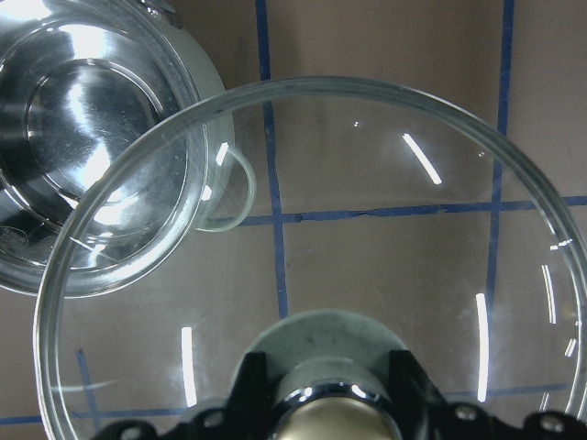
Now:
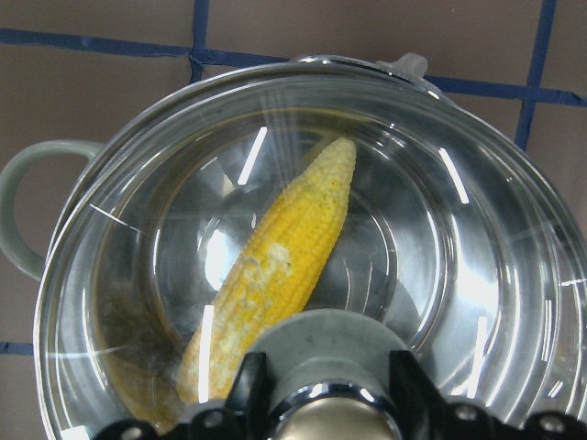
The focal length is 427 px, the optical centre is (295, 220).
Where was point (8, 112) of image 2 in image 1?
out of view
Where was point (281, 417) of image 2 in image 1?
moved
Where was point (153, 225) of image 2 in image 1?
out of view
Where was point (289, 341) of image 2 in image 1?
moved
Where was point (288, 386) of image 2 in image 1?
moved
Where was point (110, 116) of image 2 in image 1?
out of view
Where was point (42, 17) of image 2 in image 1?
out of view
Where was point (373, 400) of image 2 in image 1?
moved
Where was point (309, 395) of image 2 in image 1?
moved
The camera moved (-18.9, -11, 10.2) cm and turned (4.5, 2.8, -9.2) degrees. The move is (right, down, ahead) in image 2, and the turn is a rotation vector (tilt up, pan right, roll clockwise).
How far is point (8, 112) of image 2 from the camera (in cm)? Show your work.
In image 1: out of view, so can't triangulate
Depth ≈ 30.4 cm
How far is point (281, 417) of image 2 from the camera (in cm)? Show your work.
In image 1: it moved, so can't triangulate
Depth ≈ 12.3 cm
